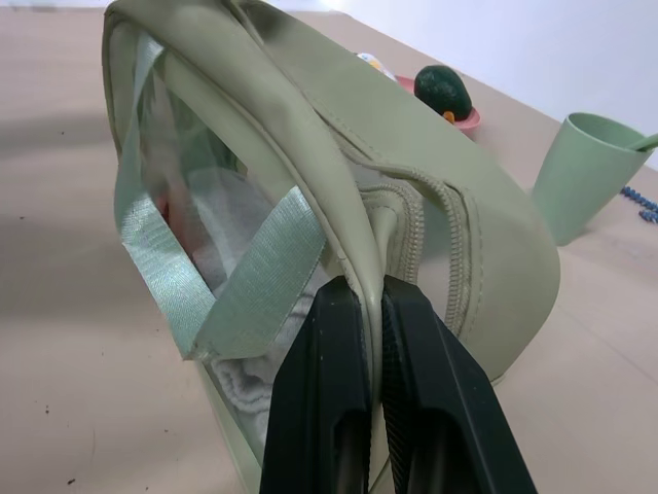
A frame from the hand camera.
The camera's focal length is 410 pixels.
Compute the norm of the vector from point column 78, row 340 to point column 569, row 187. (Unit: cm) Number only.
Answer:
38.0
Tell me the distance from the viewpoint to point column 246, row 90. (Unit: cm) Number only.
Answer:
11.4
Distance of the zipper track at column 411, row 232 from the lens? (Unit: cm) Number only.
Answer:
9.9
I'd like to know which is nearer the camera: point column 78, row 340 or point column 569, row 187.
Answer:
point column 78, row 340
